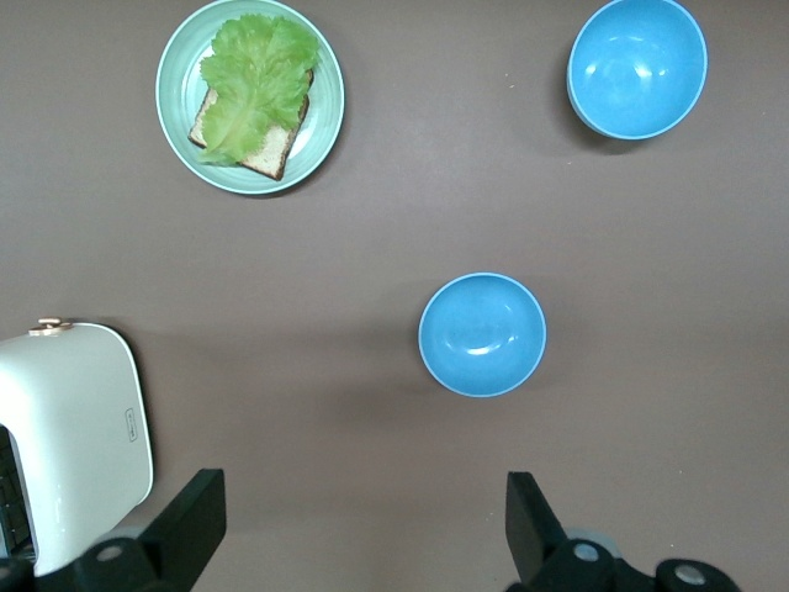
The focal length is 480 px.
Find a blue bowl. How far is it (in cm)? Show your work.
Location: (636, 68)
Opposite edges: (567, 69), (707, 69)
Span in pixels = 707 − 567 = 140 px
Physical span ≈ 13.4 cm
Distance from the camera = focal length × physical span ÷ span in pixels = 480 × 13.4 ÷ 140 = 45.9 cm
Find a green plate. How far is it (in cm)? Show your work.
Location: (181, 86)
Opposite edges: (155, 97), (343, 97)
Span in pixels = 343 − 155 = 188 px
Physical span ≈ 19.7 cm
Distance from the camera = focal length × physical span ÷ span in pixels = 480 × 19.7 ÷ 188 = 50.3 cm
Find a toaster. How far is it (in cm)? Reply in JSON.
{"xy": [75, 443], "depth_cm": 44.2}
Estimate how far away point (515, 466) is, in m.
0.579
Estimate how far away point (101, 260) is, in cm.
55.0
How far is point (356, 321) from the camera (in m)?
0.555
